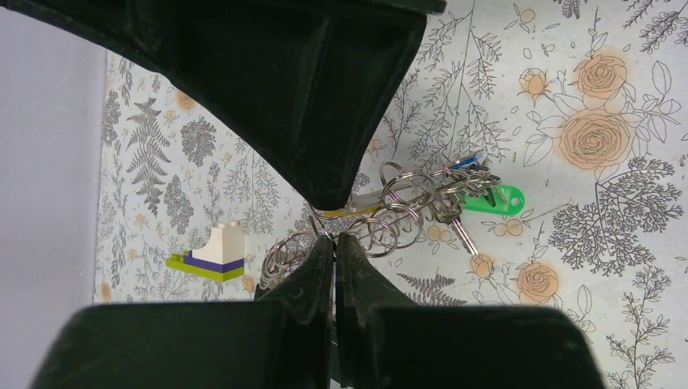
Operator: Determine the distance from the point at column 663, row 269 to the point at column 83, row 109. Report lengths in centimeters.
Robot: Around 68.9 cm
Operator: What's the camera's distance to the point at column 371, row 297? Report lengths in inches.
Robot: Around 3.1 in
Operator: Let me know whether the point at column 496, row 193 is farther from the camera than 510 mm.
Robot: No
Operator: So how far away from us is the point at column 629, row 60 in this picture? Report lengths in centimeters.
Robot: Around 22.0 cm
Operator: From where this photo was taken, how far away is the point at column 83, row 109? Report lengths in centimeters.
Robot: Around 51.8 cm
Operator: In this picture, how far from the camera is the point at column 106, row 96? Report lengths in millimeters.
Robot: Around 503 mm
